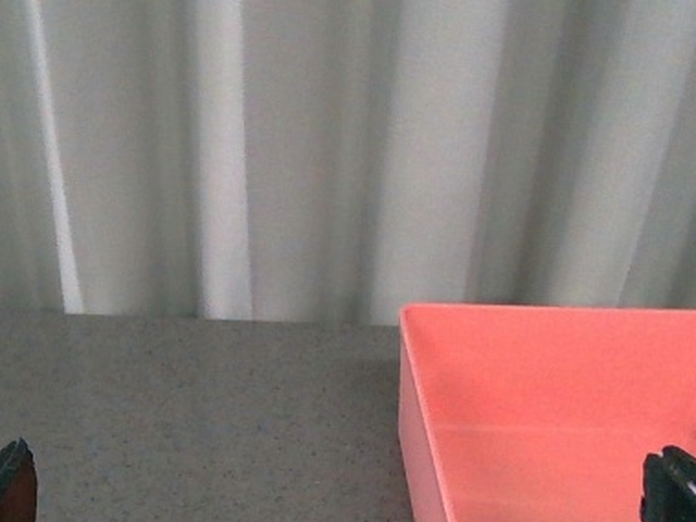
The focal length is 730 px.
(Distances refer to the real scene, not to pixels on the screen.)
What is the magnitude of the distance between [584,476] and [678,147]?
0.958 ft

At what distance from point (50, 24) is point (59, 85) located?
4.8 cm

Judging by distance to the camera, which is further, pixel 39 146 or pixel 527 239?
pixel 527 239

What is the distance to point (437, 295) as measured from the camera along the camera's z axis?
0.720 m

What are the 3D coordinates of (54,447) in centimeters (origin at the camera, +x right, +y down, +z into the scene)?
(-22.0, 13.9, 52.0)

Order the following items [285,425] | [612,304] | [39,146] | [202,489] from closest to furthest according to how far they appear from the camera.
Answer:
[202,489], [285,425], [39,146], [612,304]

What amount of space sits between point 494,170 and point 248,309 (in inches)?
10.15

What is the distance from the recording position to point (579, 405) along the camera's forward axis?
1.906ft

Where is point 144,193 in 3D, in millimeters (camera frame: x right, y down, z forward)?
(-193, -63, 680)

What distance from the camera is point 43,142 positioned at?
0.623 meters

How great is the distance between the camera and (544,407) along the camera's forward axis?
1.905 ft

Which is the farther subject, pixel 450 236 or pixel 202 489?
pixel 450 236

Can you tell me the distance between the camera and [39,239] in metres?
0.707

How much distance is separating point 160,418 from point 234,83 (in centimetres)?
27.4

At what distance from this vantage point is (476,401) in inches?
22.68

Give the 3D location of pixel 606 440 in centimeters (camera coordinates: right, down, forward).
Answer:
(19.6, 13.7, 57.3)

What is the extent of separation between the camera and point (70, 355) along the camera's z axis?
2.087ft

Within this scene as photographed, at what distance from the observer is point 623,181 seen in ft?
2.135

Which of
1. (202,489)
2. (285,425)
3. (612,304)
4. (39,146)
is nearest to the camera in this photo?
(202,489)

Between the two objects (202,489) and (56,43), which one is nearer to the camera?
(202,489)

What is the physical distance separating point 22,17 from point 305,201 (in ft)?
0.929

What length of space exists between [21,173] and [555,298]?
1.750 feet

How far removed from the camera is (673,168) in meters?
0.655
